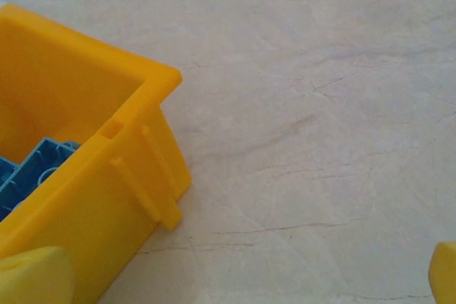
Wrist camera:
Compared with the fingertips, the yellow-orange container @ <35, 79> sits off to the side by 11 cm left.
Looking down the gripper's axis, the fingertips are behind the yellow-orange container @ <35, 79> by 11 cm.
In the camera picture, the jaws need to travel toward the yellow-orange container @ <35, 79> by going up.
